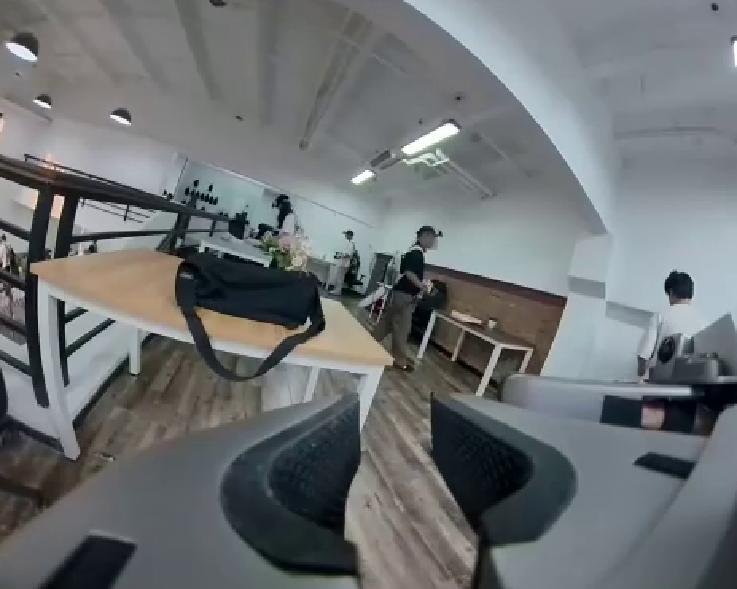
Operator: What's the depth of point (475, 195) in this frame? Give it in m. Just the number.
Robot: 3.59
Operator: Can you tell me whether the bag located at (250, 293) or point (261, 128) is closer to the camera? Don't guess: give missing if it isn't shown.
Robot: bag located at (250, 293)
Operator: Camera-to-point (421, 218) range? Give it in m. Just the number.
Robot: 4.98
